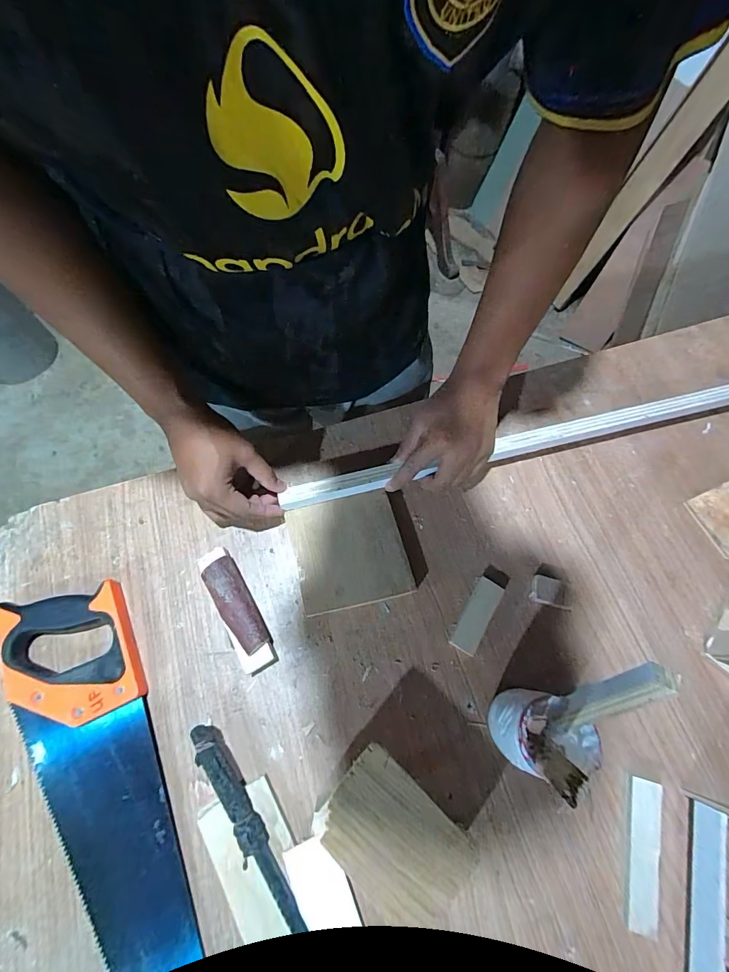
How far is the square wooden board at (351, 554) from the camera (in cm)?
45.3
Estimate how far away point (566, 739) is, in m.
0.32
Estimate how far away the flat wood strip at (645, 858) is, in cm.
36.0
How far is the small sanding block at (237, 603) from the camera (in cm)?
42.4
